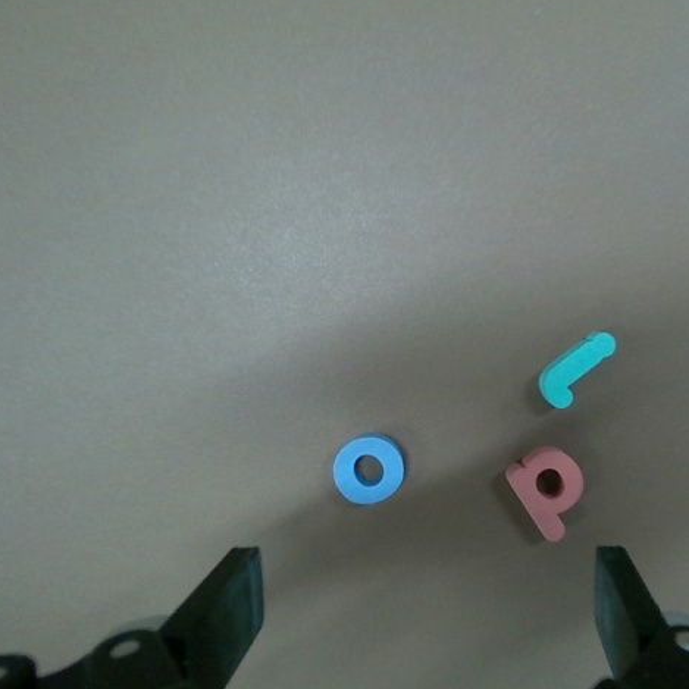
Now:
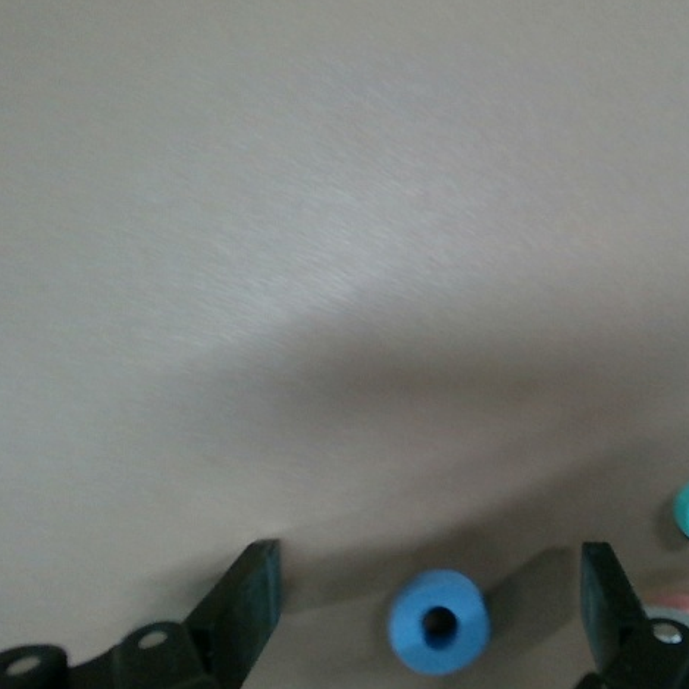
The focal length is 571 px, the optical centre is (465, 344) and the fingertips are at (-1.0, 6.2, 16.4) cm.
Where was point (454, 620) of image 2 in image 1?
[379, 463]
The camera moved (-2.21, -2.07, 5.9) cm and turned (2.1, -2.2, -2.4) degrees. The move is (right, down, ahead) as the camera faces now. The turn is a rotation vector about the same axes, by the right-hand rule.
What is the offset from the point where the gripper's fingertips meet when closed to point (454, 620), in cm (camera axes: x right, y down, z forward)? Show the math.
In image 1: (379, 463)
Lens distortion: small
Without the rotation = (379, 463) rotated by (-2.1, 2.2, 2.4) degrees = (395, 481)
Shift in y = 481 - 620 = -139 px
Pixels from centre = 481 - 344 = 137 px
Depth = (focal length · move down - pixels from centre · move ahead) / shift = (571 · (-2.07) - 137 · 5.9) / (-139) = (-1181.97 - 808.3) / (-139) = -1990.27 / (-139) = 14.3 cm
Right of the camera = (x - centre x) · depth / focal length = (454 - 465) · 14.3 / 571 = -0.3 cm
Down from the camera = (y - centre y) · depth / focal length = (620 - 344) · 14.3 / 571 = 6.9 cm
Offset = (right, down, depth) - fingertips = (-0.3, 6.9, 14.3) - (-1.0, 6.2, 16.4) = (0.7, 0.7, -2.1) cm
Between the fingers? yes
